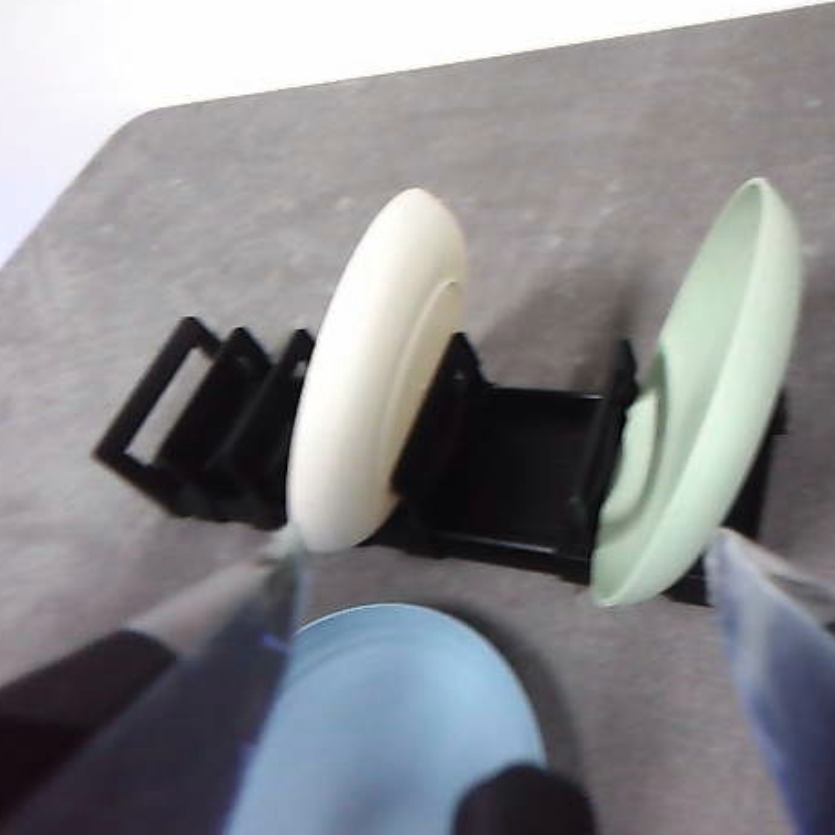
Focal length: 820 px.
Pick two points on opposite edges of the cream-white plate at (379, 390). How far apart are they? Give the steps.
Actual size ≈ 18.1 cm
Edge pixels: (311, 550), (434, 196)
Apparent size = √((434 - 311)² + (550 - 196)²) = 375 px
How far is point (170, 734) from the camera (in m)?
0.09
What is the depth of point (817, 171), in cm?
55.3
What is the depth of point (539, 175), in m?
0.66
